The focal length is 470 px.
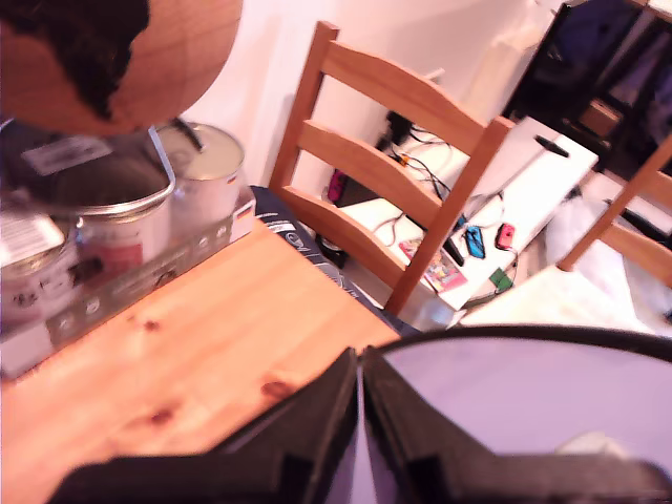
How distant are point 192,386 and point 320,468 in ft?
1.407

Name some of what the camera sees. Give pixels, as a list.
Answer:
- lid (546, 411)
- wooden chair (389, 159)

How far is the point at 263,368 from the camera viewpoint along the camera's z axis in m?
0.503

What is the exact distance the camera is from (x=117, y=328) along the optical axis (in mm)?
493

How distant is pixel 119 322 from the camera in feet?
1.633

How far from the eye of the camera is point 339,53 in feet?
2.522

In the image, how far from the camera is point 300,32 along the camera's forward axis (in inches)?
33.20

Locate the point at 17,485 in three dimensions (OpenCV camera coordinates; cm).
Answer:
(-25.6, 18.6, 37.5)

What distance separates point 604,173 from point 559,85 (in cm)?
58.6

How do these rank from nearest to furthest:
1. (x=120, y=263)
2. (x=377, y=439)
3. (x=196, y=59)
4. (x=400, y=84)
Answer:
(x=377, y=439) < (x=196, y=59) < (x=120, y=263) < (x=400, y=84)

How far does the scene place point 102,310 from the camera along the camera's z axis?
1.572 ft

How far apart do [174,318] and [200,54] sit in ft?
0.931

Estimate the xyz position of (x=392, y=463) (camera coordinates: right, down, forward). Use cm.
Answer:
(0.9, 3.8, 8.6)

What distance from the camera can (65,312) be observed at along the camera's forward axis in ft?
1.442

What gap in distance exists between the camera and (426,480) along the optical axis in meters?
0.061

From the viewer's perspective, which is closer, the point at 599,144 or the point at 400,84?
the point at 400,84

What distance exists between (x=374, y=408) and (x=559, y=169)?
1.851 metres

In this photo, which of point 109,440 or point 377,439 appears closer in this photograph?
point 377,439
